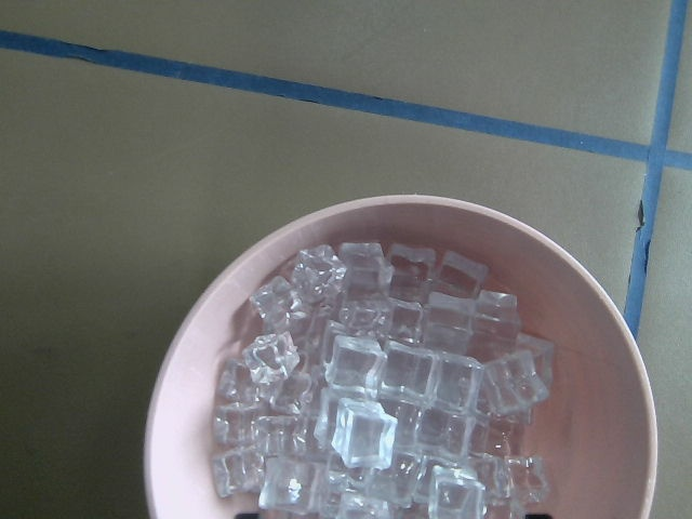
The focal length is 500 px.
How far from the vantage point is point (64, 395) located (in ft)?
0.93

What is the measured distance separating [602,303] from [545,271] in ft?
0.09

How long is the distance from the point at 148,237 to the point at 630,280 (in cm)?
28.7

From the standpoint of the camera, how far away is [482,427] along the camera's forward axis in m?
0.24

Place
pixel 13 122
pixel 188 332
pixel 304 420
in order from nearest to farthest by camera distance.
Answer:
pixel 188 332
pixel 304 420
pixel 13 122

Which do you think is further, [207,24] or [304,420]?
[207,24]

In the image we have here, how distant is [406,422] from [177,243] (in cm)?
16.1

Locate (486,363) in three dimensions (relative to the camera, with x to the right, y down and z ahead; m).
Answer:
(0.067, 0.052, 0.243)

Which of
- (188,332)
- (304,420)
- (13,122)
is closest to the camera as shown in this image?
(188,332)

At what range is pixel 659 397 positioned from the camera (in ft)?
0.99

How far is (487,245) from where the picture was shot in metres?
0.23

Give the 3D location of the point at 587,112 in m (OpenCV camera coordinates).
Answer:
(0.145, -0.087, 0.301)

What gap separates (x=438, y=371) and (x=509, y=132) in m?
0.15

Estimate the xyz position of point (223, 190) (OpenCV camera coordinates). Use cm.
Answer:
(-7.2, -3.9, 29.0)

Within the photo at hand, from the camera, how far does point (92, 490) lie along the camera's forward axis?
28.4 centimetres

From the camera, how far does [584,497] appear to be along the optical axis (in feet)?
0.75

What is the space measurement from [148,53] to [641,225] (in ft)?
1.02

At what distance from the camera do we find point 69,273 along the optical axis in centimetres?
28.5

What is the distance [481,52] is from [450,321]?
16.6cm

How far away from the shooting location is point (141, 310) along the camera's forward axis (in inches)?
11.30

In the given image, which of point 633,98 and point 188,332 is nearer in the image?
point 188,332

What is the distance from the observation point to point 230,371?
241mm

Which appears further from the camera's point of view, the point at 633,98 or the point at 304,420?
the point at 633,98
